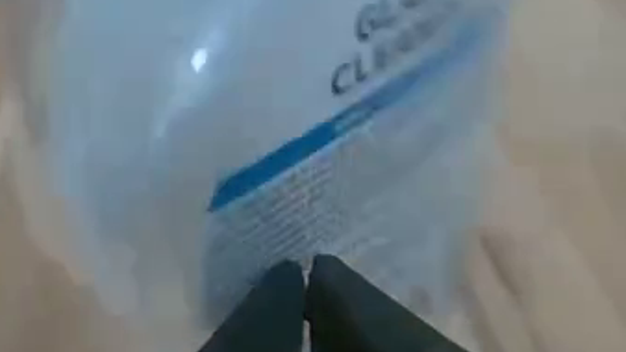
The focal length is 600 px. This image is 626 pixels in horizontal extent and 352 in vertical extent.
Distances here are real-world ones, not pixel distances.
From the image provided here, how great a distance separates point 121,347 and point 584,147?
0.635 feet

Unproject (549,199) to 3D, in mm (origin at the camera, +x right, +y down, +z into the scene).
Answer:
(86, 9, 233)

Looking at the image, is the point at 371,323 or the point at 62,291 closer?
the point at 371,323

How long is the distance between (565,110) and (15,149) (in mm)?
243

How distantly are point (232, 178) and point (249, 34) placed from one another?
0.025 meters

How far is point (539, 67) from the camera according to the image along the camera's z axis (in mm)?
291

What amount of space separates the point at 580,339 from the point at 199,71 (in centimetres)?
15.3

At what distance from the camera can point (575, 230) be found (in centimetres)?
22.3

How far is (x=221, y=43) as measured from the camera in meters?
0.099

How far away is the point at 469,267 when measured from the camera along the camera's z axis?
8.34 inches

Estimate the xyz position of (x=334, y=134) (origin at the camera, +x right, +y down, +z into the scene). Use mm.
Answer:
(3, -8, 110)

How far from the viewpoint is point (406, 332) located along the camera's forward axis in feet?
0.252

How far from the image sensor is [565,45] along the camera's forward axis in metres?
0.303

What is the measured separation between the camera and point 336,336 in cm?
8.5

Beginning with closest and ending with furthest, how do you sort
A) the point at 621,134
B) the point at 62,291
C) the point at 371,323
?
the point at 371,323 < the point at 62,291 < the point at 621,134

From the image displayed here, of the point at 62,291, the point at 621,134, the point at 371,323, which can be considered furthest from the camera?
the point at 621,134

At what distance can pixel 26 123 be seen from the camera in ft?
0.897

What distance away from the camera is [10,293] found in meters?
0.204

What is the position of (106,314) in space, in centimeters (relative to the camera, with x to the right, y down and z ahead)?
(-7.1, 4.7, 19.8)

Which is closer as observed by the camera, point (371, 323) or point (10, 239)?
point (371, 323)

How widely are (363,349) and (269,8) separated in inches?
2.21

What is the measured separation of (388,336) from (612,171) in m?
0.199
